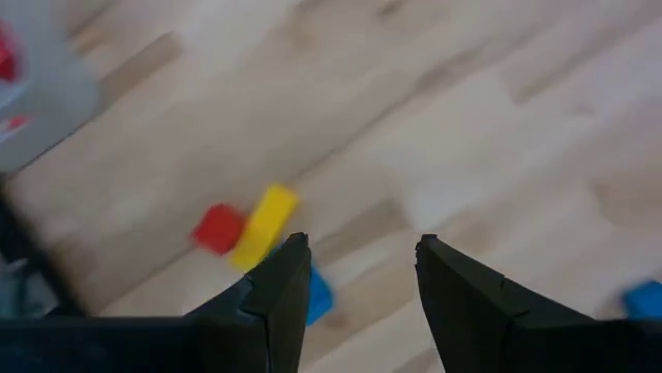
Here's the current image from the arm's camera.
direction to move the red cube at pixel (218, 229) to reach the blue block at pixel (318, 295), left or right: right
To get the yellow bar at pixel (263, 225) to the position of the red cube at pixel (218, 229), move it in camera terms 32 mm to the left, 2 mm down and 13 mm back.
In this shot, the vertical image direction of the blue block at pixel (318, 295) with respect to the red cube at pixel (218, 229) is down.
